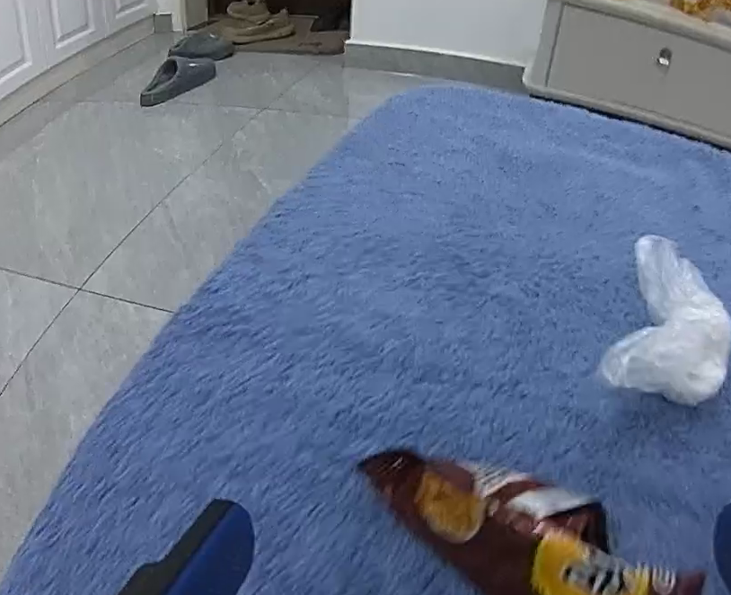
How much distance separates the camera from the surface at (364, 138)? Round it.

approx. 34 cm

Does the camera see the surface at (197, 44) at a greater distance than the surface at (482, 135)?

yes

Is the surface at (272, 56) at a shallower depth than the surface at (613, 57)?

no

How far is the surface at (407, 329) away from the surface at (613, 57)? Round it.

approx. 128 cm

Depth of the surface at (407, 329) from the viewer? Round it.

approx. 22 cm

